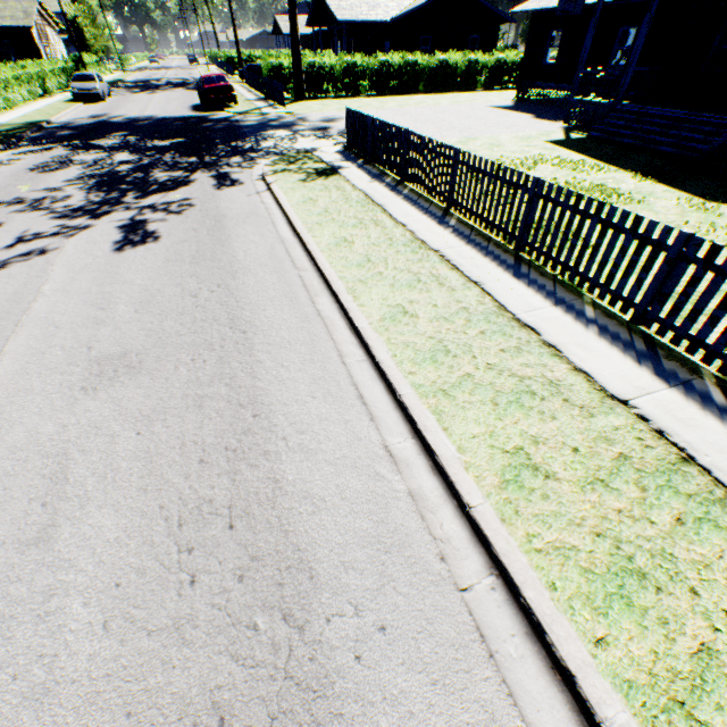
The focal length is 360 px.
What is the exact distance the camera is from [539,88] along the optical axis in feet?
78.2

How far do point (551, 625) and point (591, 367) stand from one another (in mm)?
2874

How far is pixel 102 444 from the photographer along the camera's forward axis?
356 centimetres

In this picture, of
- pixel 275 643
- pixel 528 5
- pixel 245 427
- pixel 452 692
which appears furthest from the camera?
pixel 528 5

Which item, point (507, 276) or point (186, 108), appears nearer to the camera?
point (507, 276)

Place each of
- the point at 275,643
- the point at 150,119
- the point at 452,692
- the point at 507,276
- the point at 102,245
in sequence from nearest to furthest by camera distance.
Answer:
1. the point at 452,692
2. the point at 275,643
3. the point at 507,276
4. the point at 102,245
5. the point at 150,119

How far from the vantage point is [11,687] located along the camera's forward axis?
7.25ft

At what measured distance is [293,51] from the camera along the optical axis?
944 inches

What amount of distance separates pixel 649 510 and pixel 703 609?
679mm

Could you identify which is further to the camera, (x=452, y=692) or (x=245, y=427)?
(x=245, y=427)

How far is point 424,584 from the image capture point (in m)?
2.63

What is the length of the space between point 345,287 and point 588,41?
61.2ft

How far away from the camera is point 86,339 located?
486cm

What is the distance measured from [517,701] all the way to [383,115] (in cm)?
2410

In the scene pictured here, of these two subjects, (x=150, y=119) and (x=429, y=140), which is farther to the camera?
(x=150, y=119)

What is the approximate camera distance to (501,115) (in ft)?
65.4

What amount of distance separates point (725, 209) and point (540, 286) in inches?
266

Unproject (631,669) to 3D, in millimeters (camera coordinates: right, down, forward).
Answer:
(1601, 1832, 2176)

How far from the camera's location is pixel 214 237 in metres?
7.43

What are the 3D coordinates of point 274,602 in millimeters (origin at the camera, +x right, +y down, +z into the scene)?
(-625, 1675, 2547)

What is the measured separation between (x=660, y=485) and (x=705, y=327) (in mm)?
2304

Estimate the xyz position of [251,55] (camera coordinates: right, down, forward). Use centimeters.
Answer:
(-1594, -4393, 5178)

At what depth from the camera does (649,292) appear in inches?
184
